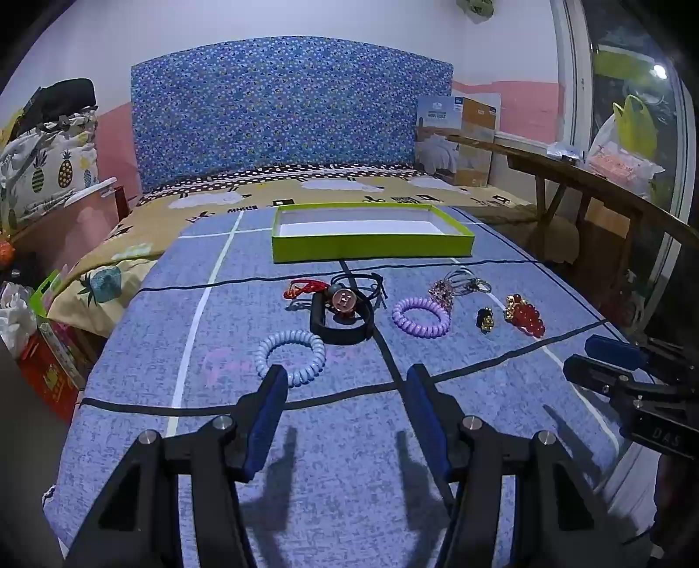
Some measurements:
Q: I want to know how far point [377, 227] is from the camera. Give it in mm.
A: 430 millimetres.
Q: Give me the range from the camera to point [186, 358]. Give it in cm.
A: 18 centimetres.
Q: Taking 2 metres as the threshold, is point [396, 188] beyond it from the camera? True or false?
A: False.
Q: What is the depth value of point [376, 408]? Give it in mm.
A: 158 millimetres.
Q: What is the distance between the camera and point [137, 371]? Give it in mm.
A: 162 millimetres.
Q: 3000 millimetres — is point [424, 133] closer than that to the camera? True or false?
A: True.
